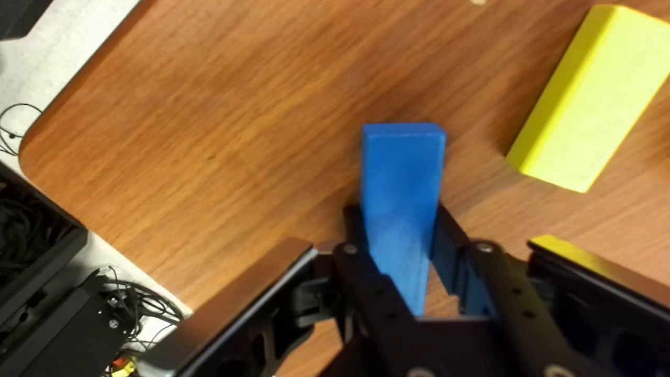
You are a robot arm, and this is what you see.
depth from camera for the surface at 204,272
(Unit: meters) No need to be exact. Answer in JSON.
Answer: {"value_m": 0.19}
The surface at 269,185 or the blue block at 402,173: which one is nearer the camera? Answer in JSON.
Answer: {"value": "blue block at 402,173"}
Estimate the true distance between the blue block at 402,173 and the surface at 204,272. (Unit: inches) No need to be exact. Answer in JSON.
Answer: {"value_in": 4}
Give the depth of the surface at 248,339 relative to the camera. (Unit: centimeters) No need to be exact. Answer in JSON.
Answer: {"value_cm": 9}
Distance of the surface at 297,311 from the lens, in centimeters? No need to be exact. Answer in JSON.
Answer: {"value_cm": 12}
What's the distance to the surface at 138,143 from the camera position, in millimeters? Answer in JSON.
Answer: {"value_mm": 164}
